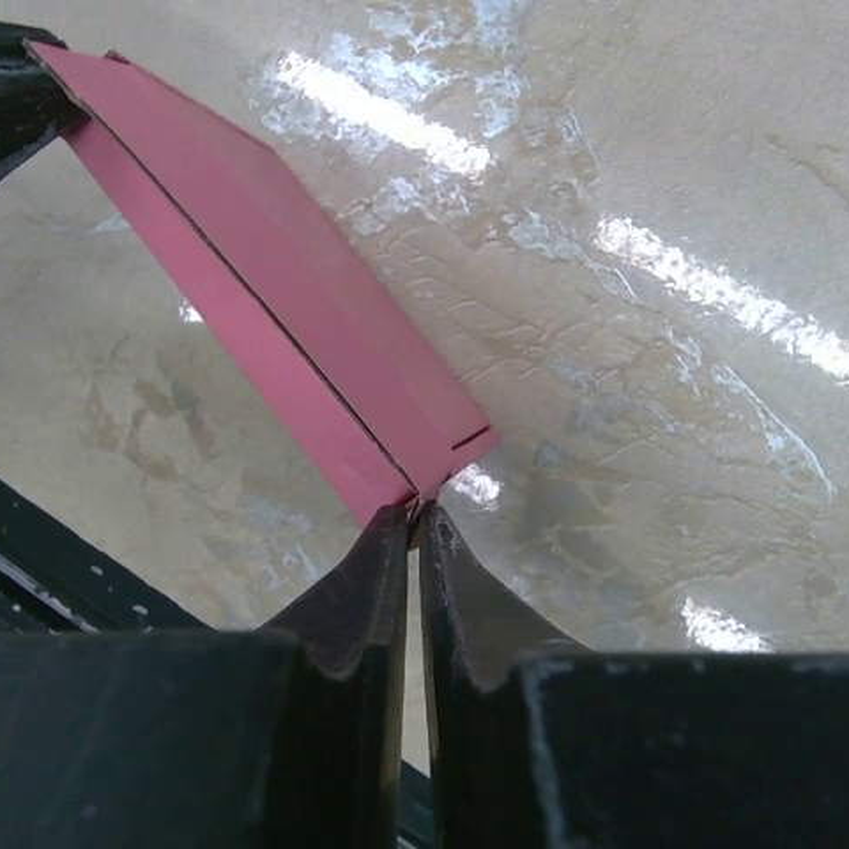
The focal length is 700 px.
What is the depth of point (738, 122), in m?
0.20
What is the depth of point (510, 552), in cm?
23.2
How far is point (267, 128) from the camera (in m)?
0.24
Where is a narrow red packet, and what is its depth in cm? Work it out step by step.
Location: (321, 336)
Edge pixels: (103, 58), (438, 488)
Size in pixels = √((438 − 103)² + (488 − 58)²) = 545 px
True size ≈ 12.5 cm
Distance from the camera = focal length × true size / size in pixels = 700 × 12.5 / 545 = 16.1 cm
